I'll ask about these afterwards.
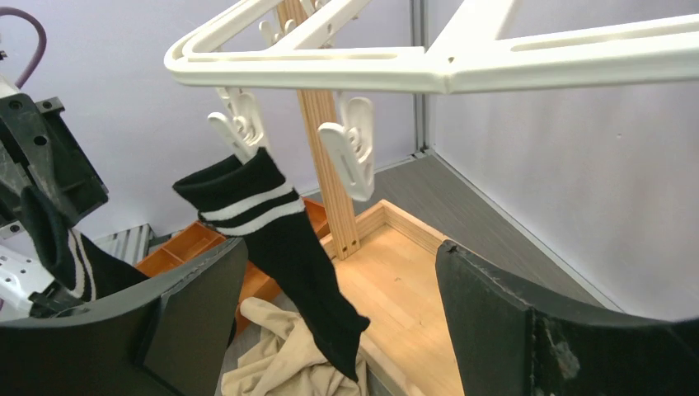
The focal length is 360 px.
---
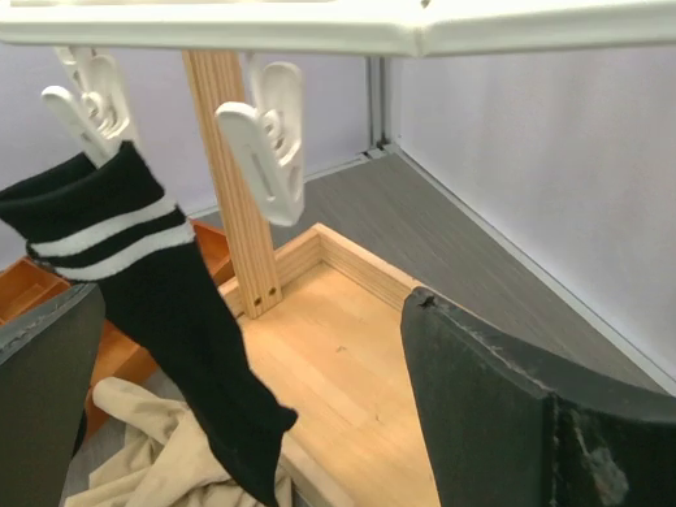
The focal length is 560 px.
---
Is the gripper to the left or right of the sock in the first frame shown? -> right
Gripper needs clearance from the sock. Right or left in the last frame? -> right
